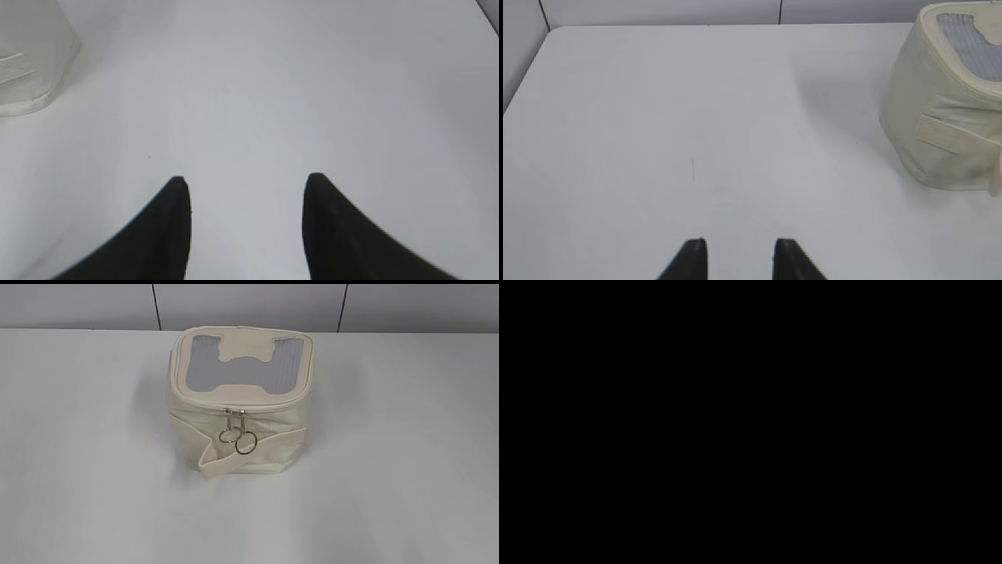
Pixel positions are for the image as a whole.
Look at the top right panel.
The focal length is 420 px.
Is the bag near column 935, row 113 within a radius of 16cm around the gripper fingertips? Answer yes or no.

no

